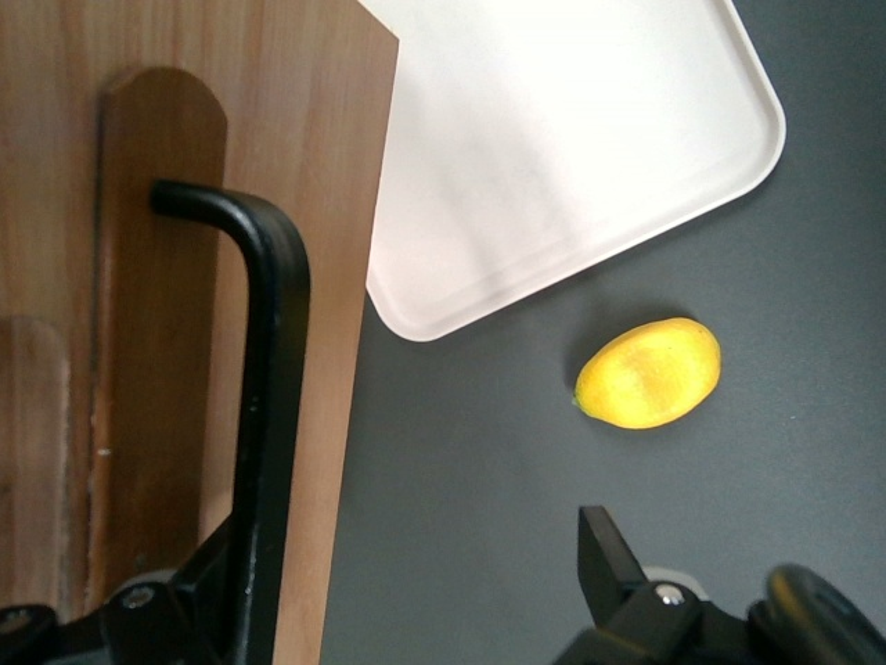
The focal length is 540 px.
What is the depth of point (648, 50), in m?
0.30
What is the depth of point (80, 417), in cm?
11.0
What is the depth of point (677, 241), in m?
0.32
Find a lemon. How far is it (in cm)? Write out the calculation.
Location: (656, 370)
Opposite edges: (583, 409), (718, 342)
Apparent size = √((718 - 583)² + (409 - 342)²) = 151 px
Actual size ≈ 8.3 cm
Distance = focal length · actual size / apparent size = 540 · 8.3 / 151 = 29.7 cm
